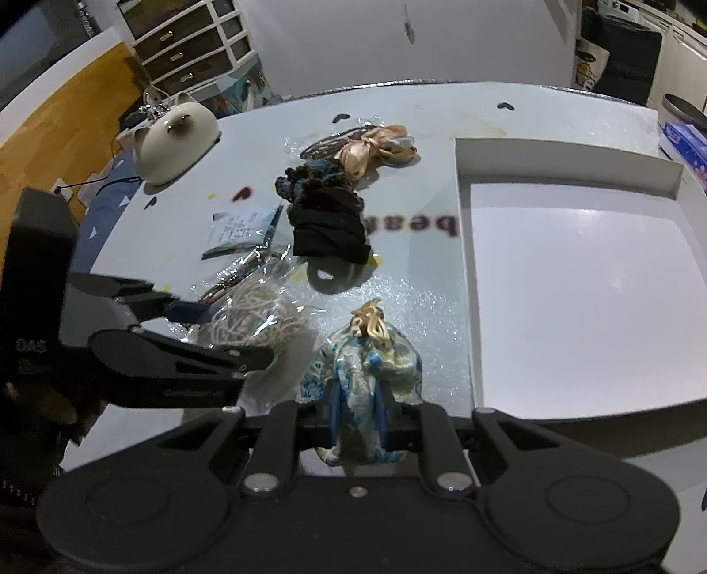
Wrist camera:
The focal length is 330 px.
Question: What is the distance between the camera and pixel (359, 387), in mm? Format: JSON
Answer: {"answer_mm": 138}

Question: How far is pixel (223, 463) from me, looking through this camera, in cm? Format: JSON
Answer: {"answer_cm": 6.7}

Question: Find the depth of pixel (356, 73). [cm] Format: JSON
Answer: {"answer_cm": 98.8}

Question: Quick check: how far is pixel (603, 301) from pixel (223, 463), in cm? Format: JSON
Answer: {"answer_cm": 30.2}

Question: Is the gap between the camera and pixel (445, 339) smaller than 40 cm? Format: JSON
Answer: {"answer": true}

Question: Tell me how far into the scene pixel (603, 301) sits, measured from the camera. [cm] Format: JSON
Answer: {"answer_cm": 23.4}

